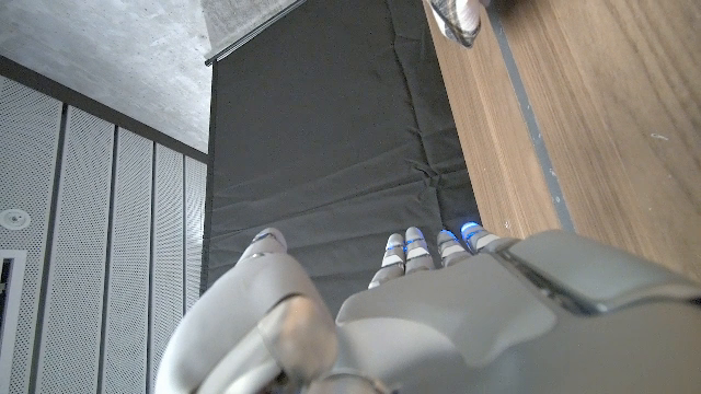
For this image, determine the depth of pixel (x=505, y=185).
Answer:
About 13.0 in.
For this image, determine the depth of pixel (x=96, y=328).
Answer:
About 41.2 in.
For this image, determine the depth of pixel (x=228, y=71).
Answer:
About 39.7 in.
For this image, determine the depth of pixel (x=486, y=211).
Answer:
About 16.9 in.
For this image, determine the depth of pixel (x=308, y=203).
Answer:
About 28.9 in.
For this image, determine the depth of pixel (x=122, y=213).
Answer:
About 47.8 in.
